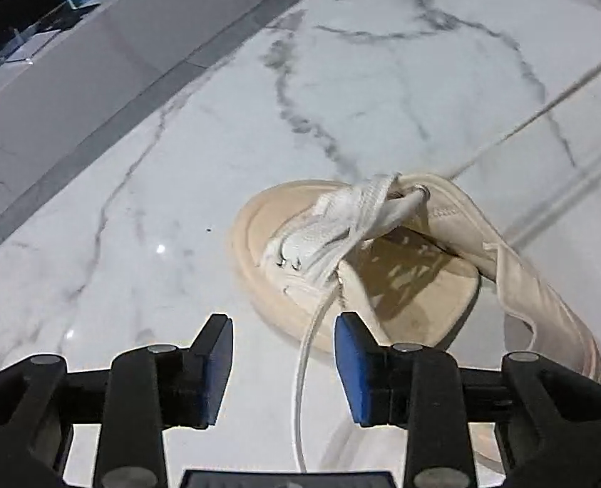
nearest to cam (the spot at pixel [105, 364]|the spot at pixel [590, 221])	the spot at pixel [590, 221]
the spot at pixel [197, 219]–the spot at pixel [569, 434] distance	41.2 cm
the spot at pixel [197, 219] z-depth	45.5 cm
closest between the spot at pixel [97, 224] and the spot at pixel [569, 434]	the spot at pixel [569, 434]
viewer distance to the spot at pixel [93, 229]	50.4 cm
camera-to-spot at pixel [207, 236] distance	43.8 cm
